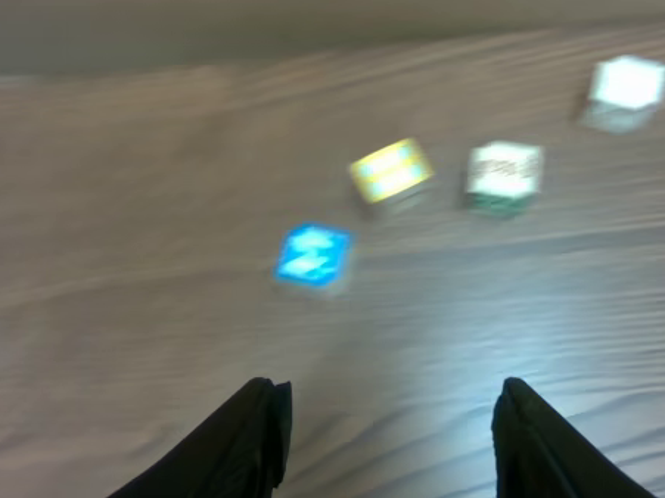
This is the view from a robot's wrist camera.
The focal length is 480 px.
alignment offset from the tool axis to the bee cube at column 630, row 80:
right: 156 mm / up: 30 mm
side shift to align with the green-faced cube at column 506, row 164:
right: 76 mm
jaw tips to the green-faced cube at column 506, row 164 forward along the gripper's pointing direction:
195 mm
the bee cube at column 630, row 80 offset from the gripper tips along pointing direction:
233 mm
